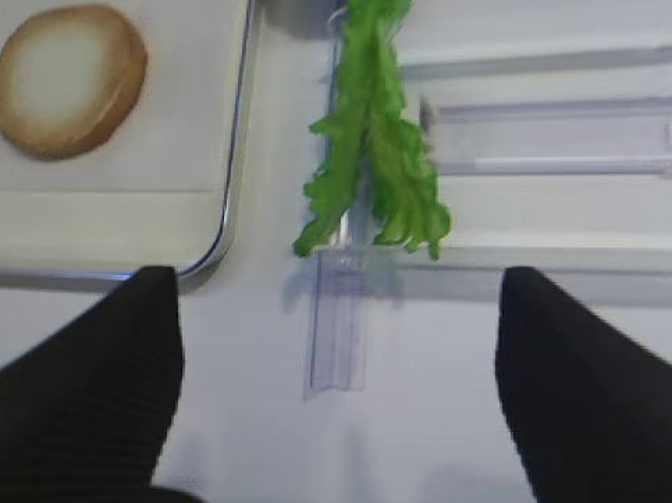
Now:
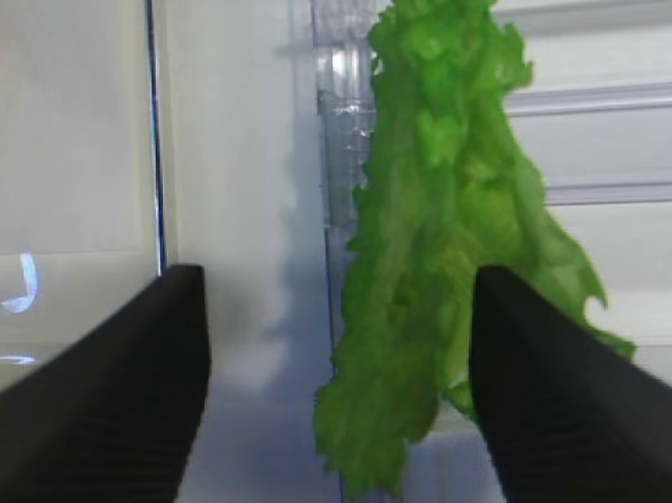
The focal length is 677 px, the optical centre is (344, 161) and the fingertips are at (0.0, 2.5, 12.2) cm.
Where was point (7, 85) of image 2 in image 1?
[155, 95]
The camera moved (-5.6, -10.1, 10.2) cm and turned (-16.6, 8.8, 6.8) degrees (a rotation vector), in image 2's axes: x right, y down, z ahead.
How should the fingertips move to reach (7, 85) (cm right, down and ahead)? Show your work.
Same point in image 1: (155, 95)
Lens distortion: small
Corrected for the turn = (155, 95) rotated by (16.6, -8.8, -6.8) degrees = (-2, -92)
Disparity in y = -92 - 85 = -177 px
Pixels from centre = -92 - 161 = -253 px
Depth = (focal length · move down - pixels from centre · move ahead) / disparity = (677 · (-10.1) - (-253) · 10.2) / (-177) = (-6837.7 - (-2580.6)) / (-177) = -4257.1 / (-177) = 24.1 cm
Right of the camera = (x - centre x) · depth / focal length = (7 - 344) · 24.1 / 677 = -12.0 cm
Down from the camera = (y - centre y) · depth / focal length = (85 - 161) · 24.1 / 677 = -2.7 cm
From the fingertips = (right, down, depth) - fingertips = (-12.0, -2.7, 24.1) - (0.0, 2.5, 12.2) = (-12.0, -5.2, 11.9) cm
Between the fingers? no
